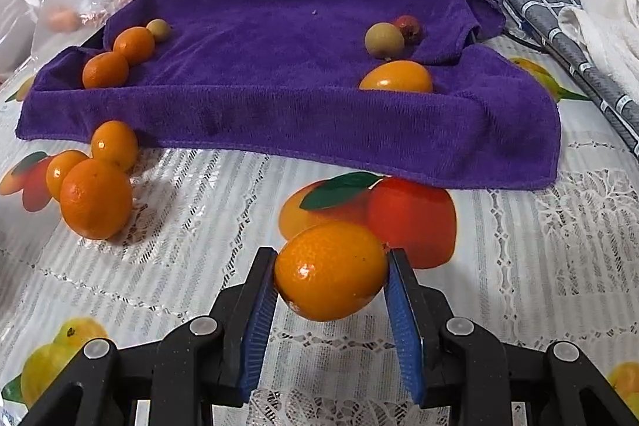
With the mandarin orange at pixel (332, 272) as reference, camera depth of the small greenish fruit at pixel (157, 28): farther.
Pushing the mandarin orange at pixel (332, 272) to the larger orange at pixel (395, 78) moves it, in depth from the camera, farther
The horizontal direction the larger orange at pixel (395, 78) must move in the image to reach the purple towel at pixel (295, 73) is left.
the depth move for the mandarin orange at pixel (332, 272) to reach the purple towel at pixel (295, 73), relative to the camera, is farther
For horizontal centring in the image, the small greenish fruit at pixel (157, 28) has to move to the right.
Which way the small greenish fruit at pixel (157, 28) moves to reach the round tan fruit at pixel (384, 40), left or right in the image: right.
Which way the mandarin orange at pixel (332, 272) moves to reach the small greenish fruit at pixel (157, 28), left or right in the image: left.
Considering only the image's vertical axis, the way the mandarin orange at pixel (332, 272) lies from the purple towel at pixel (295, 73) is down.
